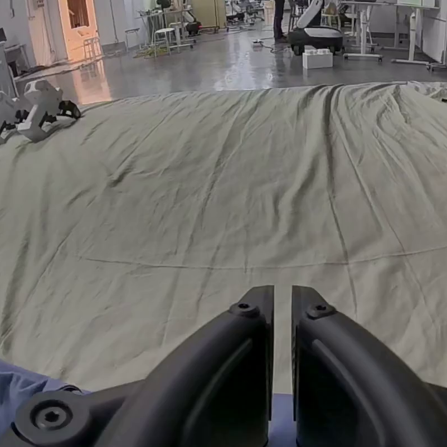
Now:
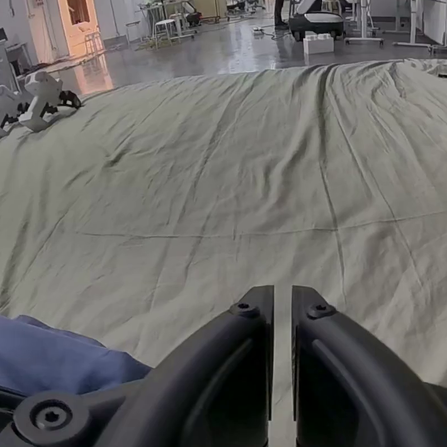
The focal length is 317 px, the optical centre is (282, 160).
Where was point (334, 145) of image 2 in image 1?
[342, 173]
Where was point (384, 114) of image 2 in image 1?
[390, 141]
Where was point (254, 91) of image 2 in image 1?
[259, 111]
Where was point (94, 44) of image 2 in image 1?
[92, 49]
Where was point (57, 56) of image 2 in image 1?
[55, 59]
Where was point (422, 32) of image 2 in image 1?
[421, 50]
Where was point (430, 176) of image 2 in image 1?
[438, 208]
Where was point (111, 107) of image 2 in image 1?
[112, 120]
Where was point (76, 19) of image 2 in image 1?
[75, 23]
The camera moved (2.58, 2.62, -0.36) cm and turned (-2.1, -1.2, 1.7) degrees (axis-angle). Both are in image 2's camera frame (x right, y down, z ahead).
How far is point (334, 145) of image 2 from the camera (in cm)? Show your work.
Same point in image 1: (342, 173)
Lens distortion: small
Without the rotation = (342, 173) rotated by (2.1, 1.2, -1.7) degrees = (349, 160)
Parallax in x = 349 - 334 = 15 px
Pixels from centre = 349 - 282 = 67 px
Depth = (focal length * move right - pixels from centre * move ahead) / parallax = (317 * 2.58 - 67 * (-0.36)) / 15 = (817.86 - (-24.12)) / 15 = 841.98 / 15 = 56.1 cm
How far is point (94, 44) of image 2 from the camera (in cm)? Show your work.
Same point in image 1: (92, 49)
Lens distortion: too large to triangulate
Depth by eye ≈ 602.1 cm
